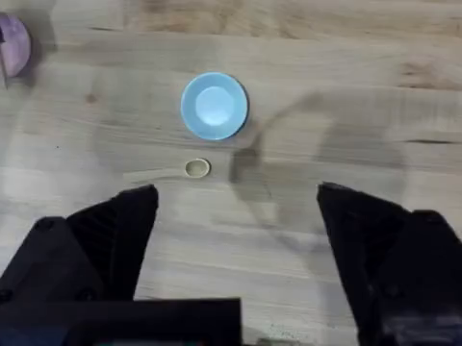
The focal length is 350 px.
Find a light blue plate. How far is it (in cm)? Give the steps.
Pixel: (215, 100)
Endpoints: (214, 72), (214, 139)
Span in pixels = 139 - 72 = 67 px
Actual span ≈ 7.8 cm
Distance from the camera = focal length · actual span / span in pixels = 350 · 7.8 / 67 = 40.7 cm
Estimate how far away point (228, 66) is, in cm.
41.3
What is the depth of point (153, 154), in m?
0.44
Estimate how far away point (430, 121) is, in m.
0.39
